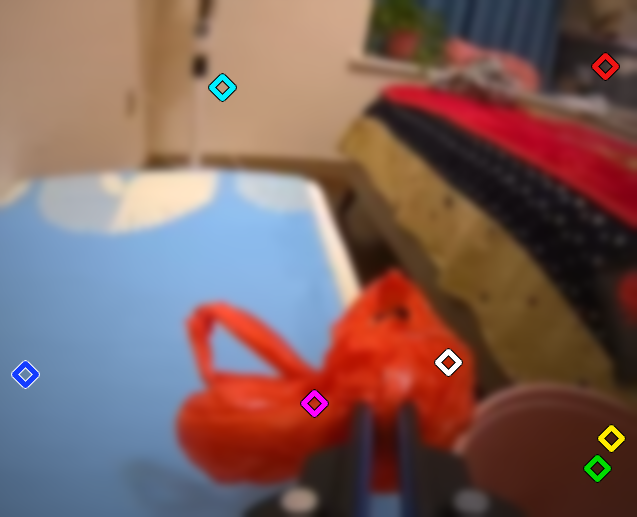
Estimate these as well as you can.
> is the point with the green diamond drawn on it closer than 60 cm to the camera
yes
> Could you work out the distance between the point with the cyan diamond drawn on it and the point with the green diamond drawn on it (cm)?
157.9 cm
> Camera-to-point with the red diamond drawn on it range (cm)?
188.5 cm
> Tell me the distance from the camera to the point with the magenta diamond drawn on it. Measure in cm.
13.3 cm
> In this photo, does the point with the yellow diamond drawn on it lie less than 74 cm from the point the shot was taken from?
yes
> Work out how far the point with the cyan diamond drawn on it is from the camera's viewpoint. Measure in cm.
152.4 cm
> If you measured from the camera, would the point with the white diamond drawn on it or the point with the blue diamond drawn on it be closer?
the point with the white diamond drawn on it
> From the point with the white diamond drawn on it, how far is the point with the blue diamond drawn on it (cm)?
30.4 cm
